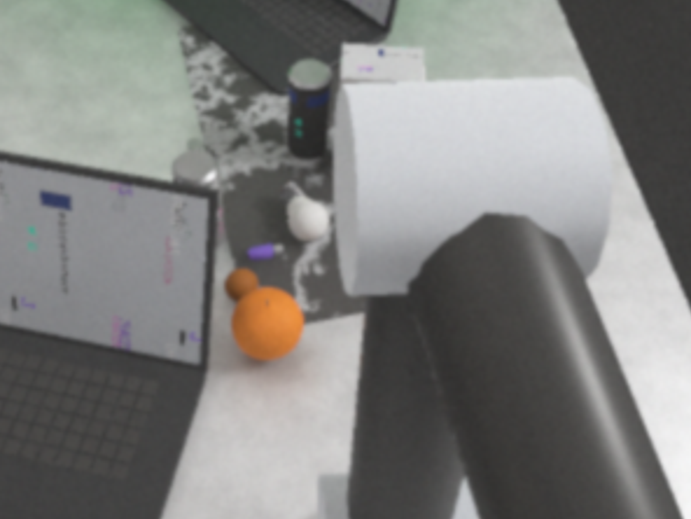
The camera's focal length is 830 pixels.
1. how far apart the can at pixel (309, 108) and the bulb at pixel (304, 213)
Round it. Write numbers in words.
Fourteen centimetres.
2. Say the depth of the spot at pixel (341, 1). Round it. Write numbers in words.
One hundred thirty centimetres.
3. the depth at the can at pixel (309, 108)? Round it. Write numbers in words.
One hundred three centimetres.
